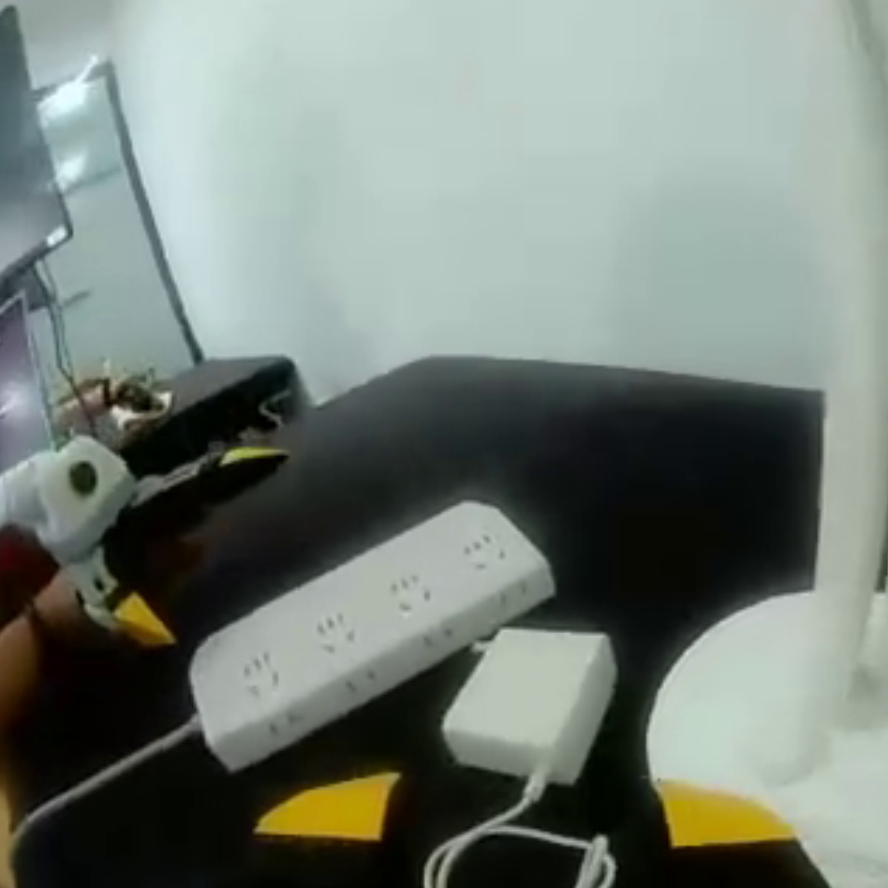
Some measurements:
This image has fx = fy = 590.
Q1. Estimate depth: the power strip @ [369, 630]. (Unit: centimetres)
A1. 28.4 cm

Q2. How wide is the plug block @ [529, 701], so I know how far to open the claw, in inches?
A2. 2.3 in

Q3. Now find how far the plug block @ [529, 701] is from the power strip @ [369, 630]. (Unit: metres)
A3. 0.100 m

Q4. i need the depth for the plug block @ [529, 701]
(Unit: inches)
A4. 8.8 in

